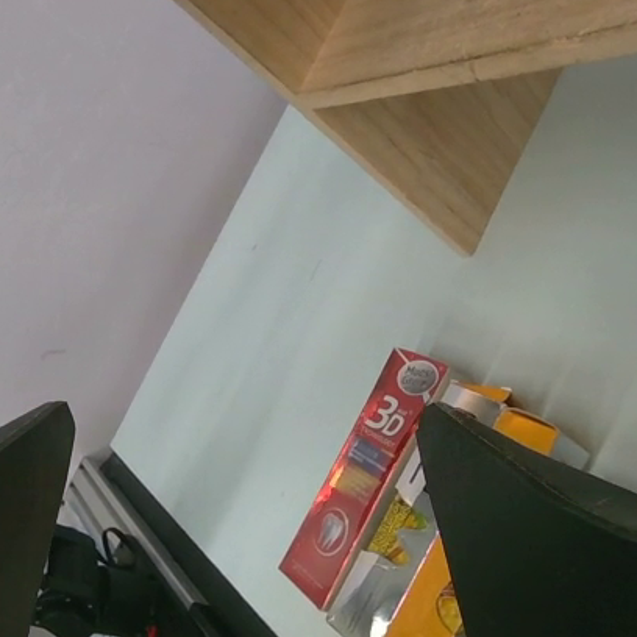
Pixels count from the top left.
Let me know the length of the red box located at (327, 542).
Answer: Probably 0.192 m.
